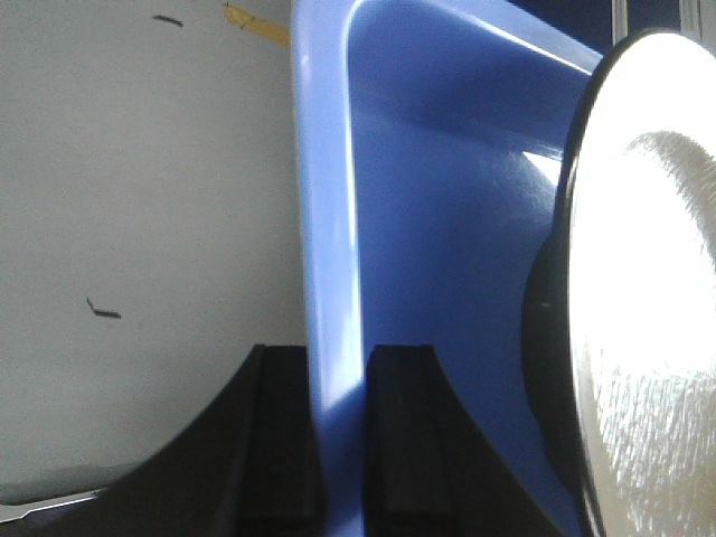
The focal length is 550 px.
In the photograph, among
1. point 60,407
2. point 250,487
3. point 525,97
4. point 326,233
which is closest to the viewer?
point 250,487

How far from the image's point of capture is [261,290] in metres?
1.231

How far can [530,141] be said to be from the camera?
22.3cm

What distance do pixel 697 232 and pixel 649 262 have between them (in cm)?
3.9

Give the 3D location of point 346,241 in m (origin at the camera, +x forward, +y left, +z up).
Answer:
(0.111, 0.000, 0.001)

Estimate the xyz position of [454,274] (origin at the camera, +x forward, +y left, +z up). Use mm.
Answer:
(206, -41, -11)

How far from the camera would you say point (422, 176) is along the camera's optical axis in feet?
0.654

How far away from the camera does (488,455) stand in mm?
77

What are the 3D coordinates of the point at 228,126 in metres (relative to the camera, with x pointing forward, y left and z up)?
(1.243, 0.262, 0.269)

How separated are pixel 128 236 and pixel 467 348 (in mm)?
1004

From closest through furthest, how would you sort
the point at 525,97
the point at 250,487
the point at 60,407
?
the point at 250,487, the point at 525,97, the point at 60,407

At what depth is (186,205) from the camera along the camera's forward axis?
116.1cm

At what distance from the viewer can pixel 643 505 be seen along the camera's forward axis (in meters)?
0.177

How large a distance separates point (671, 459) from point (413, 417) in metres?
0.157

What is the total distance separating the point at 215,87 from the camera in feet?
4.057

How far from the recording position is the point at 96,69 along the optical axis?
3.613 feet

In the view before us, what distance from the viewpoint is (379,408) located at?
0.088m

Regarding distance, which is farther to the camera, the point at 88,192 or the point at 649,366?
the point at 88,192

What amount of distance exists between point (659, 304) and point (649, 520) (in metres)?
0.073

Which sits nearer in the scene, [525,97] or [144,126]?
[525,97]

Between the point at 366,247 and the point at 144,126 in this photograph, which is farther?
the point at 144,126

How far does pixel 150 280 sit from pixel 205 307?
0.124 m

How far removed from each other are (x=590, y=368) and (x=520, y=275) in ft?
0.321
